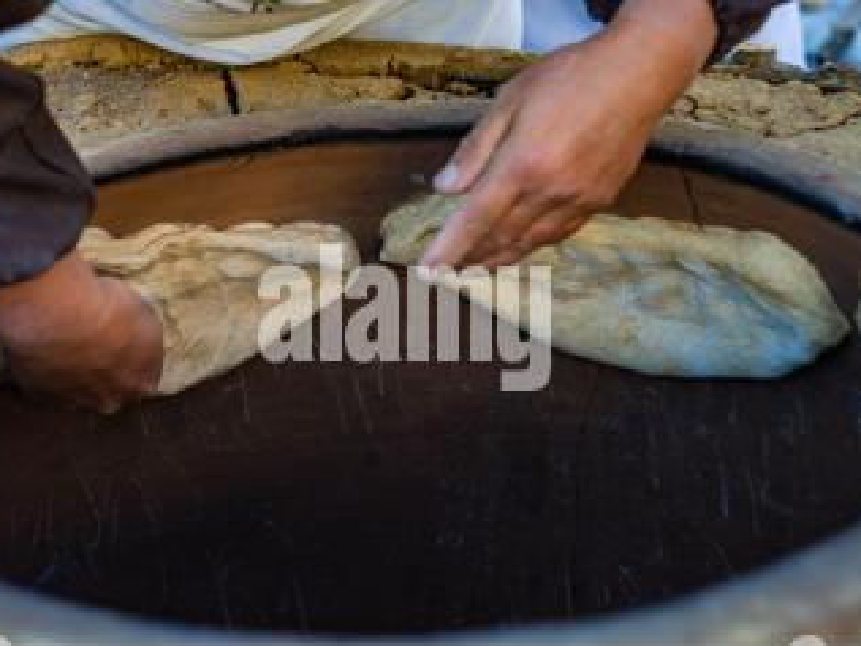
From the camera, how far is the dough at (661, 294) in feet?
4.5ft
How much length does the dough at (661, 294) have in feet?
1.0ft
